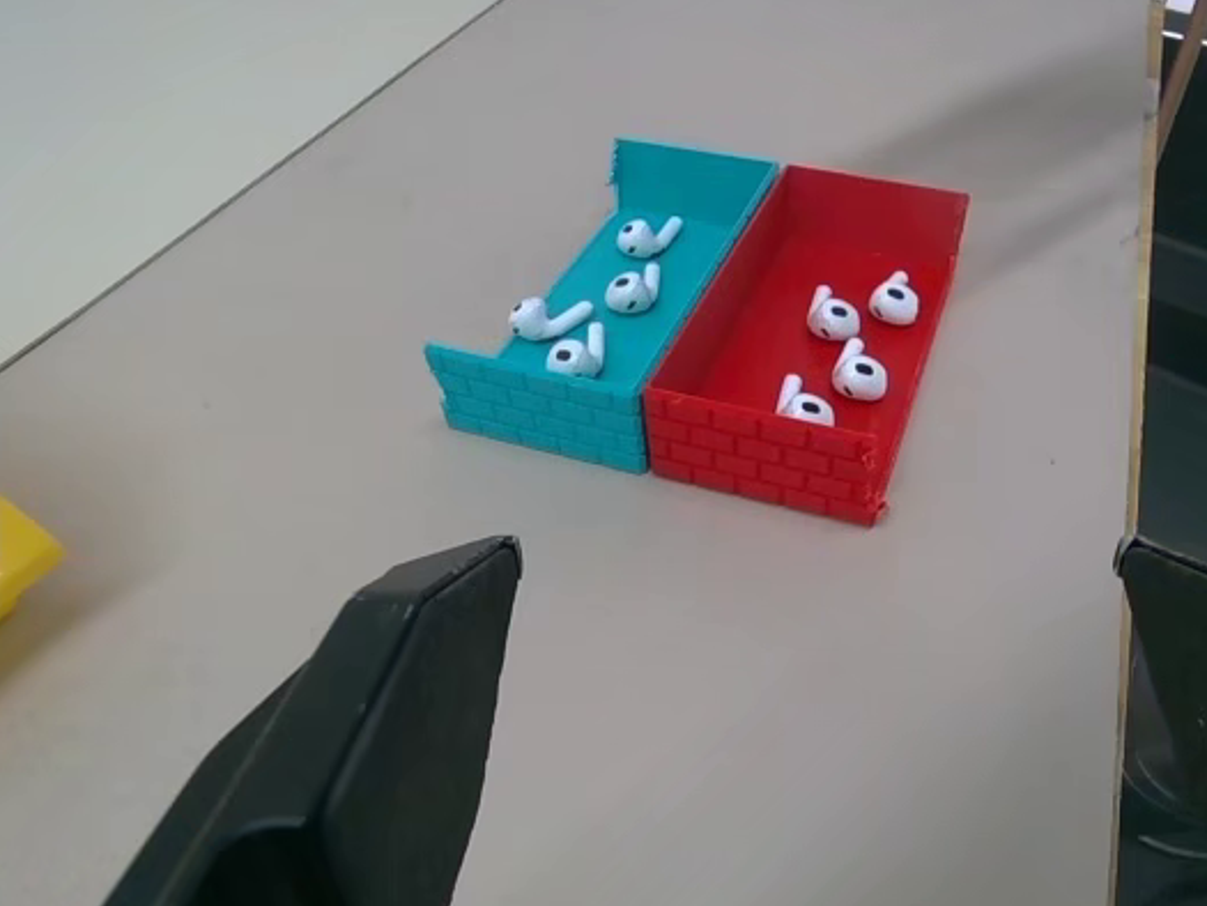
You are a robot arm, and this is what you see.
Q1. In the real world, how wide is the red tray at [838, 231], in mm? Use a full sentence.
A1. To fit around the red tray at [838, 231], the fingers should spread 78 millimeters.

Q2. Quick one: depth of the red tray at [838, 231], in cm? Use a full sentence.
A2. Looking through the camera, the red tray at [838, 231] is about 35.4 centimeters away.

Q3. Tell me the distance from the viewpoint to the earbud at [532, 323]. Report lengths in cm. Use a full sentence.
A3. Looking through the camera, the earbud at [532, 323] is about 31.1 centimeters away.

